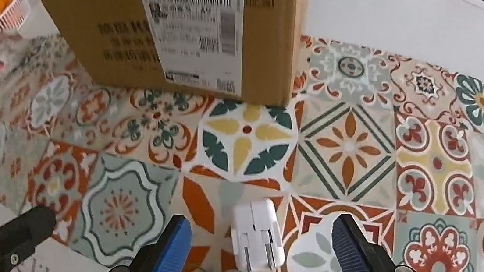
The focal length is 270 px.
### Ignore everything else; how wide is the white power adapter @ (256, 236) in centimetres? A rough figure will do.
3 cm

### Give me the range from the camera to the white power adapter @ (256, 236).
A. 7 cm
B. 15 cm
B. 15 cm

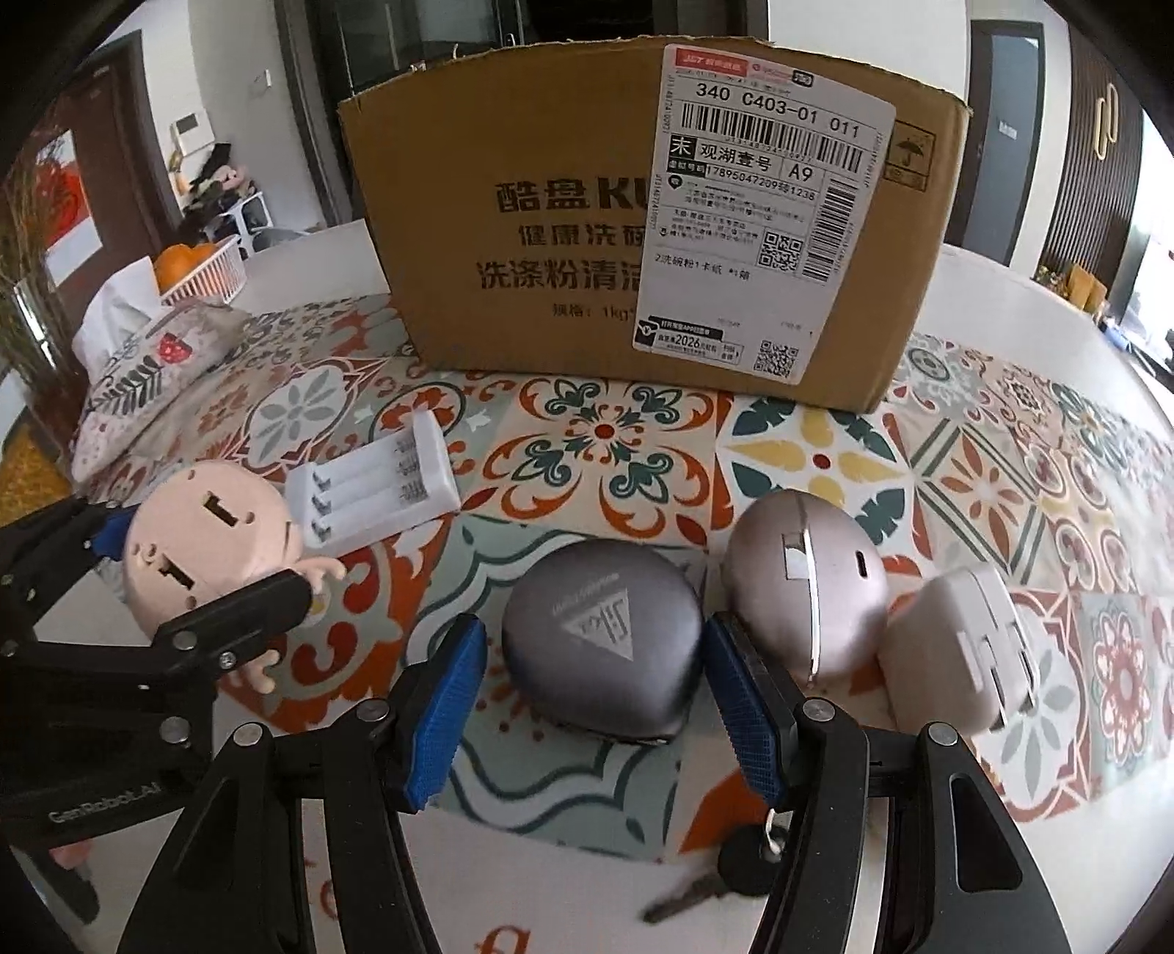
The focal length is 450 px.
### Ignore everything else; how wide is the grey case @ (601, 627)?
A. 3 cm
B. 5 cm
B. 5 cm

### Give me the range from the camera to the grey case @ (601, 627).
A. 22 cm
B. 10 cm
B. 10 cm

